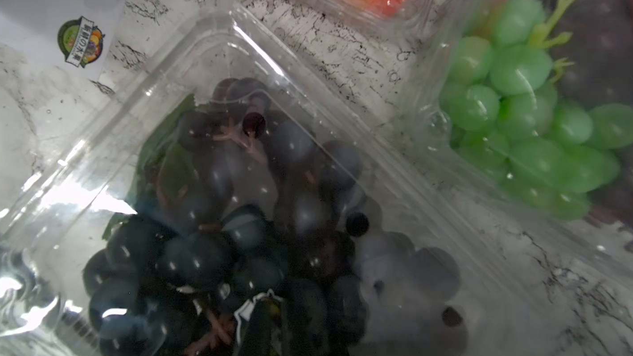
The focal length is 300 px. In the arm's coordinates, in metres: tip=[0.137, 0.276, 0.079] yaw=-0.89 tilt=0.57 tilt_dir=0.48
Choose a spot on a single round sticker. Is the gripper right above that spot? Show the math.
Single round sticker: pixel (81, 42)
Where the gripper would land: (278, 321)
Offset right in the picture ≈ -0.099 m
Offset up in the picture ≈ 0.111 m
Picture right, in the arm's axes = (cos(yaw), sin(yaw)) = (cos(-0.89), sin(-0.89)) = (0.629, -0.777)
Picture up, in the arm's axes = (-sin(yaw), cos(yaw)) = (0.777, 0.629)
Move = offset right × picture right + offset up × picture up = -0.099 × (0.629, -0.777) + 0.111 × (0.777, 0.629) = (0.024, 0.147) m
Target = tip + move = (0.137, 0.276) + (0.024, 0.147) = (0.161, 0.423) m
Distance to move = √(0.024² + 0.147²) = 0.149 m
Lined up (within 0.02 m)? 0.149 ≥ 0.02, so no
